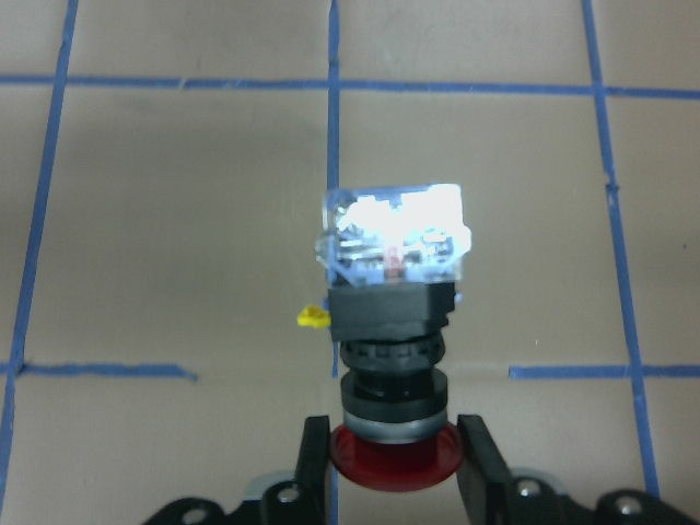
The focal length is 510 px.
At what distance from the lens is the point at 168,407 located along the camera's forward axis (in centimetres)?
38.2

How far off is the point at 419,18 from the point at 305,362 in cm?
33.9

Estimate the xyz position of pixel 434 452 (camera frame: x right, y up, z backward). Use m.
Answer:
(0.021, -0.049, -0.131)

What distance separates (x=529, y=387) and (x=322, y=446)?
11.75 inches

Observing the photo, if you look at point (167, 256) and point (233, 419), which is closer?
point (233, 419)

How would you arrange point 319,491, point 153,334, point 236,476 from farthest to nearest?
1. point 153,334
2. point 236,476
3. point 319,491

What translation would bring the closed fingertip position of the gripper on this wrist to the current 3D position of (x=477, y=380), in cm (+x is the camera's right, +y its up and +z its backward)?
(8.4, -3.4, -23.4)

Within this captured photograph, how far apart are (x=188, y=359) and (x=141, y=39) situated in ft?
0.977

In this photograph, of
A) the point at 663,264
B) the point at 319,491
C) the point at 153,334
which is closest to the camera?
the point at 319,491

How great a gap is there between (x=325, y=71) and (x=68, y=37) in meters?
0.239

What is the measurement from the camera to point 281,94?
0.455 meters

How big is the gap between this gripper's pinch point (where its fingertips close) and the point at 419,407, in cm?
4.3

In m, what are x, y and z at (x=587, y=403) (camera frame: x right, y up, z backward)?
(0.181, -0.110, -0.393)

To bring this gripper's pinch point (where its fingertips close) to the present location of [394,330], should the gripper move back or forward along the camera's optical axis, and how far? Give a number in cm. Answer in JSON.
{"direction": "back", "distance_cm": 4.0}

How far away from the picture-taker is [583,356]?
402 mm

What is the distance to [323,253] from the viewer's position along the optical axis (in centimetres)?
12.3

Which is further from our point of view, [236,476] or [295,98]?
[295,98]

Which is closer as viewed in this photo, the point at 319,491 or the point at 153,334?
the point at 319,491

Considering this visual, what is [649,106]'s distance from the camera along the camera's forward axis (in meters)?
0.465

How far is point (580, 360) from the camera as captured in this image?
1.317 ft

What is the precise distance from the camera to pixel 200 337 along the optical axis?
0.396 metres

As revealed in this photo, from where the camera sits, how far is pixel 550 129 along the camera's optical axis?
1.494ft

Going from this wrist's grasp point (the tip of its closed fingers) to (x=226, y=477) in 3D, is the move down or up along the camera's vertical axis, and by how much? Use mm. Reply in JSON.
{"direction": "down", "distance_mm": 100}

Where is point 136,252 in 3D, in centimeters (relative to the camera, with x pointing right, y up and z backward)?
(-17.8, 0.8, -41.2)

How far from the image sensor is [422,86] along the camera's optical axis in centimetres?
46.2

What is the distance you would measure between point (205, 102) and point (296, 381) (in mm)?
258

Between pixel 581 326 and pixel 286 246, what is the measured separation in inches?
9.78
